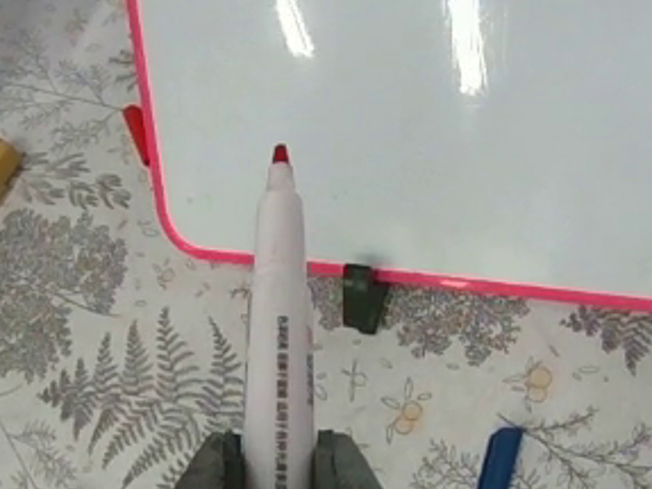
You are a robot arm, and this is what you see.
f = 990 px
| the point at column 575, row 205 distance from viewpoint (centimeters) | 42 |
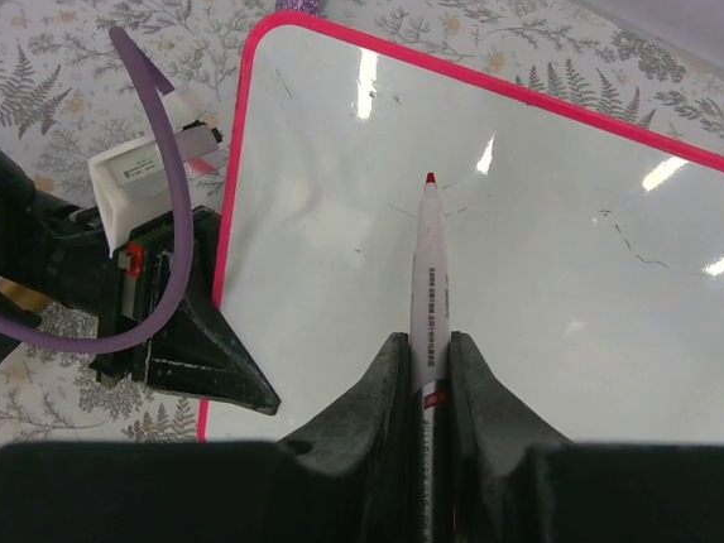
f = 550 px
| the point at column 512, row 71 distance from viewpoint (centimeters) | 51 |
